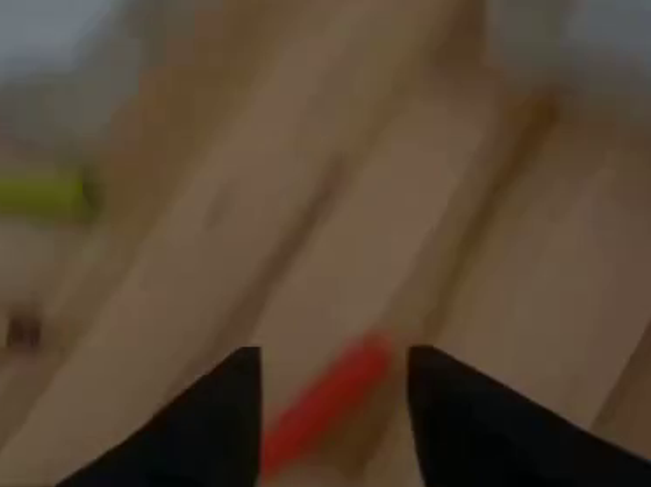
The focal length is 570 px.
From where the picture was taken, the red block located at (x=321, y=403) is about 242 millimeters away.
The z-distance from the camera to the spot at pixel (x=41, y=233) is 279 millimeters.
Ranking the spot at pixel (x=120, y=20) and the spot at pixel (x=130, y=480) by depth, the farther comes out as the spot at pixel (x=120, y=20).
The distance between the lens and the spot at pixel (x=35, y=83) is 242 millimeters.
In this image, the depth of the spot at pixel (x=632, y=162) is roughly 254 millimeters.
